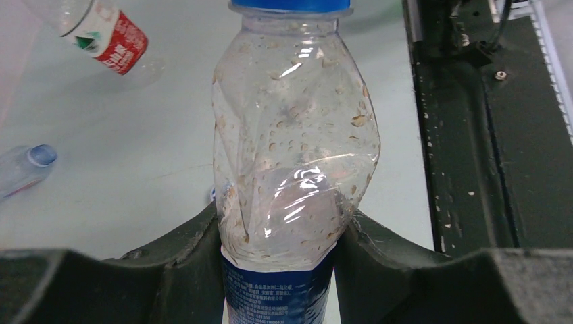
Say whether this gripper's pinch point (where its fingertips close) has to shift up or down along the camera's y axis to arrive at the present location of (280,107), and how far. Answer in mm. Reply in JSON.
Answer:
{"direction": "up", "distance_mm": 33}

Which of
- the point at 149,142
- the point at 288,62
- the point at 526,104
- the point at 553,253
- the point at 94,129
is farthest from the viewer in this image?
the point at 94,129

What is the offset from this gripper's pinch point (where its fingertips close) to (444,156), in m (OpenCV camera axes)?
(0.160, -0.024, 0.142)

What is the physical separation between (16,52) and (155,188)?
1.628ft

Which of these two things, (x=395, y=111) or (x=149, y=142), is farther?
(x=149, y=142)

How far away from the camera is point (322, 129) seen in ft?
0.281

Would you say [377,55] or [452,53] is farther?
[377,55]

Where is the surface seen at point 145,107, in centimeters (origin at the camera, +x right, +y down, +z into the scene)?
(-21.6, -8.3, 43.7)

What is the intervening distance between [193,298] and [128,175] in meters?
0.387

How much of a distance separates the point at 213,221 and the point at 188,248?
2.5 cm

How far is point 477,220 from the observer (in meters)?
0.265

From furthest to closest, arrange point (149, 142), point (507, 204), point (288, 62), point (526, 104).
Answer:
point (149, 142), point (526, 104), point (507, 204), point (288, 62)

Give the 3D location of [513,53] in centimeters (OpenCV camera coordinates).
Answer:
(23.6, -11.4, 30.1)

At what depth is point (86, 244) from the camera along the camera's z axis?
1.271 ft

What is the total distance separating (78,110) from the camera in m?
0.481

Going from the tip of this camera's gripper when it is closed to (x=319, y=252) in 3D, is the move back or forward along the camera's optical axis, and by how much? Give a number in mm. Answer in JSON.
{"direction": "back", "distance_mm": 58}

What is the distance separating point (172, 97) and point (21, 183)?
0.263 meters

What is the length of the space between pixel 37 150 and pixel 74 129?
0.062m

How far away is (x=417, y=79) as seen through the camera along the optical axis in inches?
12.87

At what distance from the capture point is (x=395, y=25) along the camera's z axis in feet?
1.178

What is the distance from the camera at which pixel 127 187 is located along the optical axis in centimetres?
39.8

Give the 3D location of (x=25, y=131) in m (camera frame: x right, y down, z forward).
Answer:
(-0.463, -0.055, 0.506)

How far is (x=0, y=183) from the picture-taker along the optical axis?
42.3cm

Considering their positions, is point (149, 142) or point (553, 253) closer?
point (553, 253)

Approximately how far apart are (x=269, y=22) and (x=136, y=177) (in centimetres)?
38.7

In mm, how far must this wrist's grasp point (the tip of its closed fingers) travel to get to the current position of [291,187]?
67

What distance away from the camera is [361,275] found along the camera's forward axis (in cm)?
7.8
